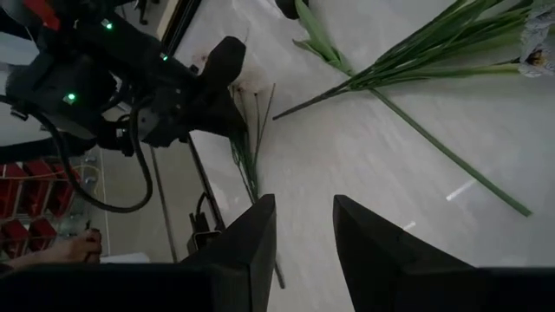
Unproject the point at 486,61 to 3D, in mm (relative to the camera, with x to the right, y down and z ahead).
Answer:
(145, -68, 196)

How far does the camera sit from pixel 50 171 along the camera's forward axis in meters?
3.821

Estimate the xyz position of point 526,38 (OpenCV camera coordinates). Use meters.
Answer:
(0.145, -0.070, 0.164)

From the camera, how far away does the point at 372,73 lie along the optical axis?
0.802 ft

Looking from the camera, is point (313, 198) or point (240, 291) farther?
point (313, 198)

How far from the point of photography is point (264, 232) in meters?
0.073

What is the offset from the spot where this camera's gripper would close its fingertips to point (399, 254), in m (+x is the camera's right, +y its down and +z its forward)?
(0.016, 0.003, -0.046)

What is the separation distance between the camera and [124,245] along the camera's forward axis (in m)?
3.180

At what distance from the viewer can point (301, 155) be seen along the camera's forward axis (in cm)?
31.8

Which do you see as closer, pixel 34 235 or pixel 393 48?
pixel 393 48

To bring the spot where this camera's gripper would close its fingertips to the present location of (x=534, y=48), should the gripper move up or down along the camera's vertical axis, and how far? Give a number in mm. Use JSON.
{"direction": "up", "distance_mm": 82}

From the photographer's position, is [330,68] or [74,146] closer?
[330,68]

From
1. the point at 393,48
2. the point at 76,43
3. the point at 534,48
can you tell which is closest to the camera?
the point at 534,48

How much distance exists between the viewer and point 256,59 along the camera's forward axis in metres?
0.397

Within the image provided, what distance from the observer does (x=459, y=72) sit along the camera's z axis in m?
0.192

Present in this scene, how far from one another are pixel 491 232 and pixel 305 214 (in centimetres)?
16.4

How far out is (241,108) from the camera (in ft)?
1.340

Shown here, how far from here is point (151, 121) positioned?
0.953ft

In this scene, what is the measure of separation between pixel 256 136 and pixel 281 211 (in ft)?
0.356

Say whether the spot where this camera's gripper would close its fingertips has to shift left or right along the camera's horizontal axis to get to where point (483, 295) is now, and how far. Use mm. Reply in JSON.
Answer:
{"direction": "right", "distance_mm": 18}

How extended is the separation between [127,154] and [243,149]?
512 millimetres

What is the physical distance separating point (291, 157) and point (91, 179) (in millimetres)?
4584

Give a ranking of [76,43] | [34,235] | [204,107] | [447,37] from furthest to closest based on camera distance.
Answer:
1. [34,235]
2. [204,107]
3. [76,43]
4. [447,37]

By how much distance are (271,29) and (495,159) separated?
11.93 inches

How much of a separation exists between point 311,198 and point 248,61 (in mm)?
227

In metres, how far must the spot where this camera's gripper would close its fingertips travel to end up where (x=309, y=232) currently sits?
0.201

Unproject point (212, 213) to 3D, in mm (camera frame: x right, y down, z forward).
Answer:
(-103, 85, 431)
